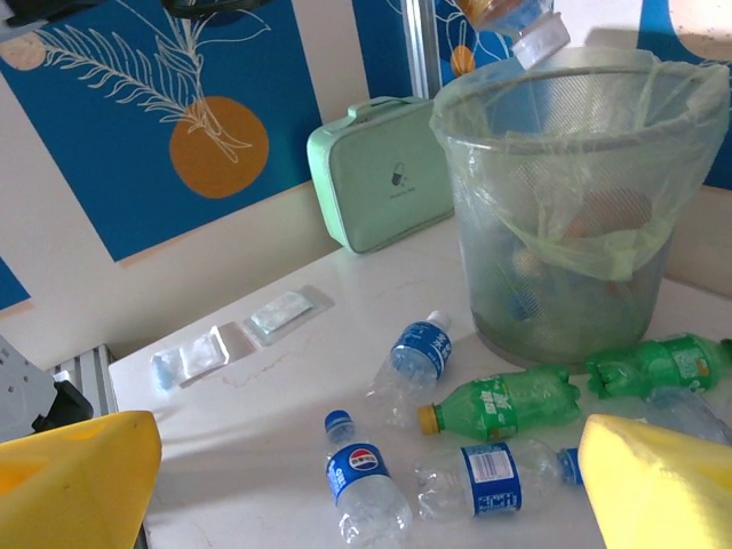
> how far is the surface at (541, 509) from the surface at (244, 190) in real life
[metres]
0.64
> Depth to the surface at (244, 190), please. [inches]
31
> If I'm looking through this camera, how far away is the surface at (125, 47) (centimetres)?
61
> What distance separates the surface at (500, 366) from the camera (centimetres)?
55
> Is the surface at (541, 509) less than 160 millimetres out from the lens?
no
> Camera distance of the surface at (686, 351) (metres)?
0.44
